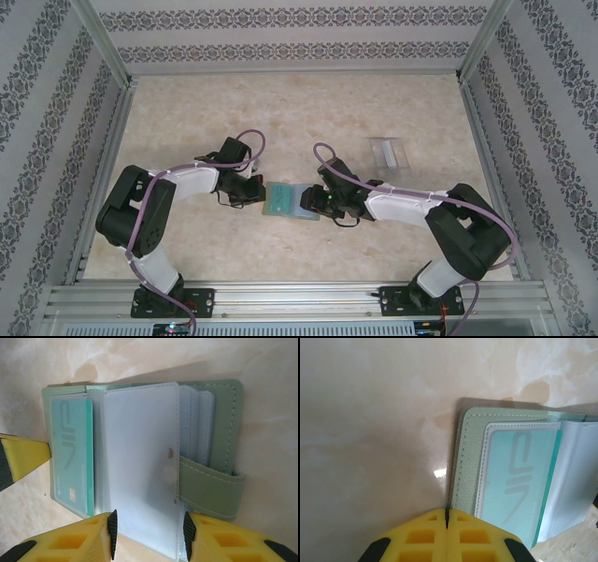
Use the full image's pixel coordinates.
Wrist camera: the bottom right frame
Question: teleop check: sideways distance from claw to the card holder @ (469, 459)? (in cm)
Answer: I'd say 1.1 centimeters right.

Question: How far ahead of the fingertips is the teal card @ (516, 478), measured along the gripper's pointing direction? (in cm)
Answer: About 1.9 centimeters, forward only.

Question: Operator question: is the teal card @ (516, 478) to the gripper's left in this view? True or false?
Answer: false

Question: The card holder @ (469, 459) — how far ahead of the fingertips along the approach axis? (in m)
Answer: Still 0.007 meters.

